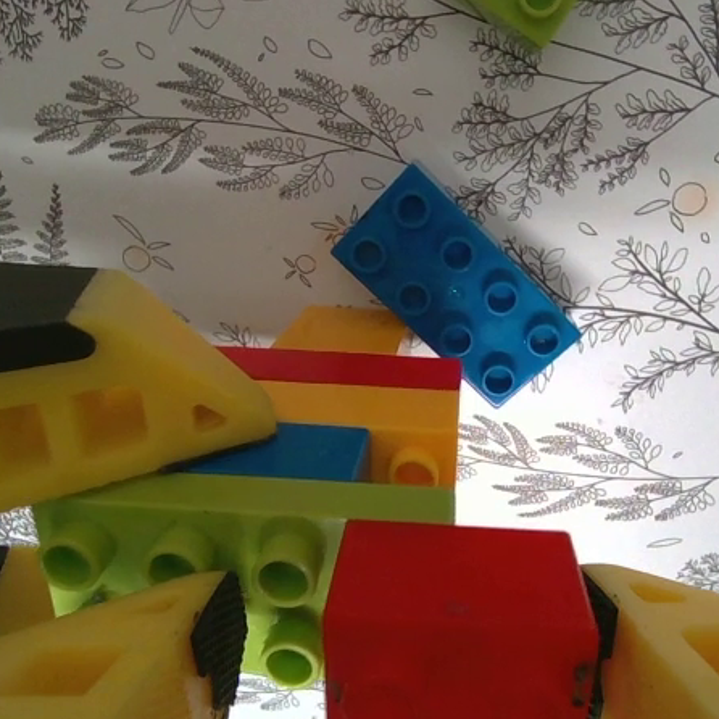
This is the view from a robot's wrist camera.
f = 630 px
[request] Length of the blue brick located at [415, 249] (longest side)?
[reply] Roughly 2.4 inches.
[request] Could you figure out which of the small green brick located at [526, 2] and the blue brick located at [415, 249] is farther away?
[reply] Looks like the blue brick.
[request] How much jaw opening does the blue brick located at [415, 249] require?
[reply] About 1.2 inches, judging by the image.
